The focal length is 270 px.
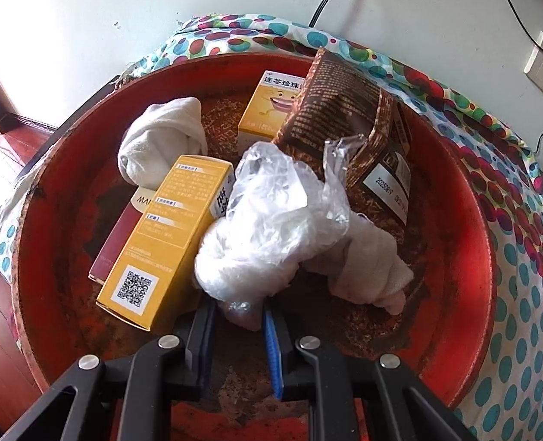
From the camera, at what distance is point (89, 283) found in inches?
5.45

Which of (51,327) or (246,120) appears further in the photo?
(246,120)

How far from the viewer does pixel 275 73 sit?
0.697 ft

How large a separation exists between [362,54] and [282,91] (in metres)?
0.149

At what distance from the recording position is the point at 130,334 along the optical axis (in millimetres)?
128

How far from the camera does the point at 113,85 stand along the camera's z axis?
0.469 m

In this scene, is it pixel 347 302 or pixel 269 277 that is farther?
pixel 347 302

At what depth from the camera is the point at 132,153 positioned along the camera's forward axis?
0.433 feet

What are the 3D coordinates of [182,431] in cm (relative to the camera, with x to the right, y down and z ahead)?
(-4.4, 11.7, 10.5)

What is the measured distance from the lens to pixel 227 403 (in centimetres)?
11.8

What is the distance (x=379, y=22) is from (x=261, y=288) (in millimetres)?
379

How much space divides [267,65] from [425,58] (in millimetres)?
251

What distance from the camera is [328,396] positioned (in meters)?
0.054

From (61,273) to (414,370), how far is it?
24.4 centimetres

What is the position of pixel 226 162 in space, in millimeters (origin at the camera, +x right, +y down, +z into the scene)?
(-22, -29, 128)

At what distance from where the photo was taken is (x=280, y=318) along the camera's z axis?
9.1 centimetres

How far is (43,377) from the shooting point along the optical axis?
2.93 inches

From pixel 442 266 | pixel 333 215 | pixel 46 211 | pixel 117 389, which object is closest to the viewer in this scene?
pixel 117 389

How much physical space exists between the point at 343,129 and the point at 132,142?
0.405 ft

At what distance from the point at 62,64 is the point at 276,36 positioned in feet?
2.431

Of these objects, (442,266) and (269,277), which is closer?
(269,277)

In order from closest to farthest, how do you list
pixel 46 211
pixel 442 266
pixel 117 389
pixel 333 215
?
1. pixel 117 389
2. pixel 333 215
3. pixel 46 211
4. pixel 442 266

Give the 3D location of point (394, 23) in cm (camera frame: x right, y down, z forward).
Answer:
(18.1, -26.7, 25.9)
